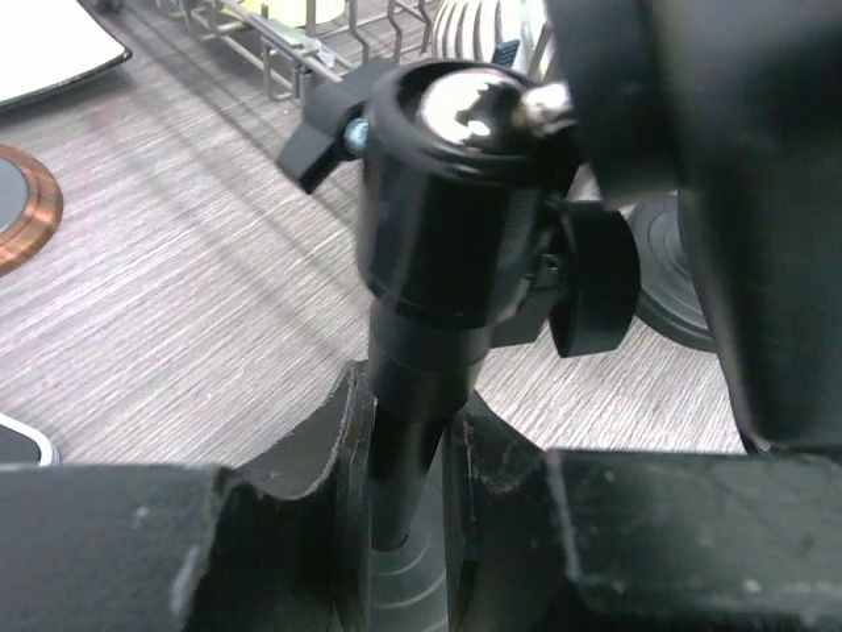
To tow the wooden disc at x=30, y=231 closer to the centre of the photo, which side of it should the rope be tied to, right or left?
right
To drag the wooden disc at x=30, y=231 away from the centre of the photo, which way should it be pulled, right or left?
left
